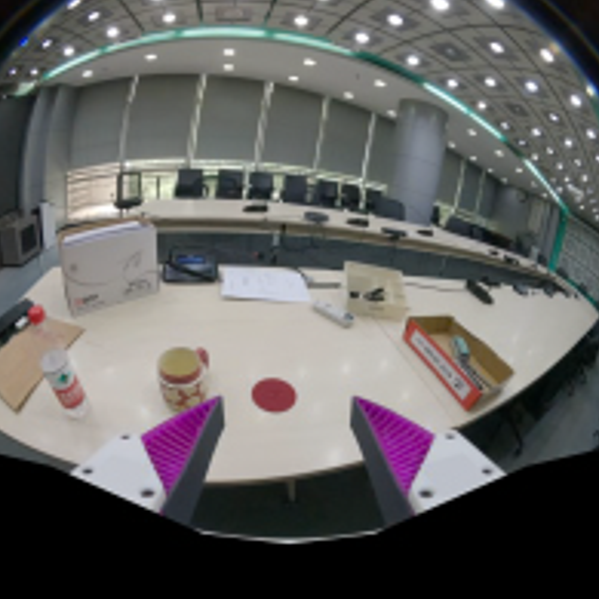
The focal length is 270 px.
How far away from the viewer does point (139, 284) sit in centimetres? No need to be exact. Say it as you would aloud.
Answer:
seventy-two centimetres
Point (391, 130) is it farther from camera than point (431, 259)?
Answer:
yes
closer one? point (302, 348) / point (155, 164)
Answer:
point (302, 348)
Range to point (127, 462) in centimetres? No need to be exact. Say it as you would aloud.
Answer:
seven centimetres
